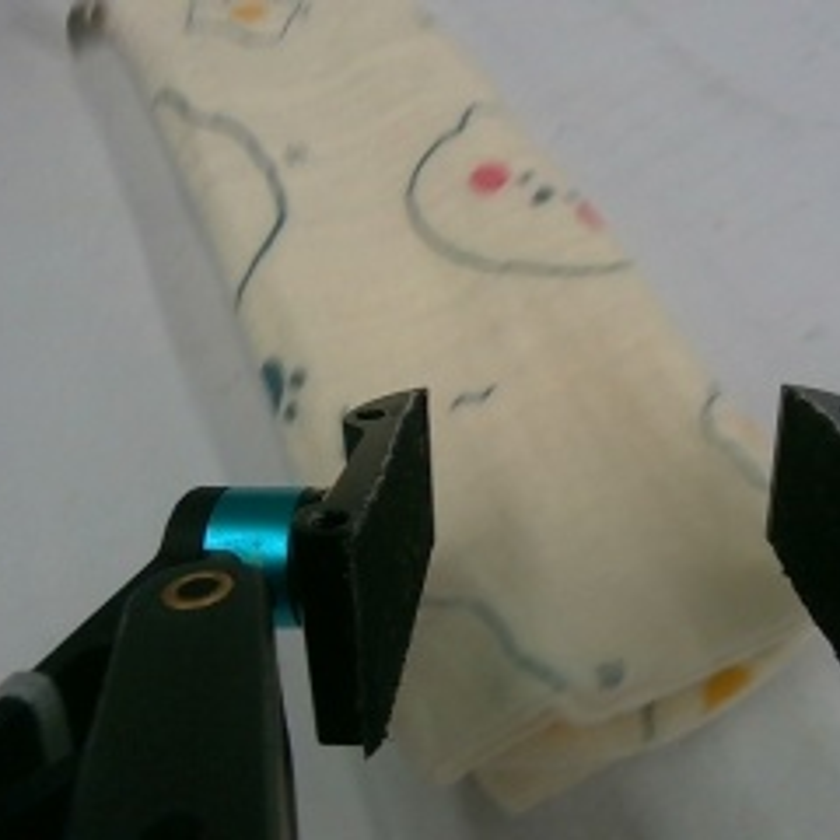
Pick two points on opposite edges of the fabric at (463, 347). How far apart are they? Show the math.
Real size ≈ 7.0 cm
Endpoints: (279, 422), (639, 276)
Size in pixels = √((639 − 279)² + (422 − 276)²) = 388 px
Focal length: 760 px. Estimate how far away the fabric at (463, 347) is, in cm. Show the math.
Depth = focal length × real size / size in pixels = 760 × 7.0 / 388 = 13.7 cm
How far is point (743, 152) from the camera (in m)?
0.18
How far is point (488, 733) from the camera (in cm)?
9.6
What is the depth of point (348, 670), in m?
0.07
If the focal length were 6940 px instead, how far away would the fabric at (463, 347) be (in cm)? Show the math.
Depth = focal length × real size / size in pixels = 6940 × 7.0 / 388 = 125.2 cm
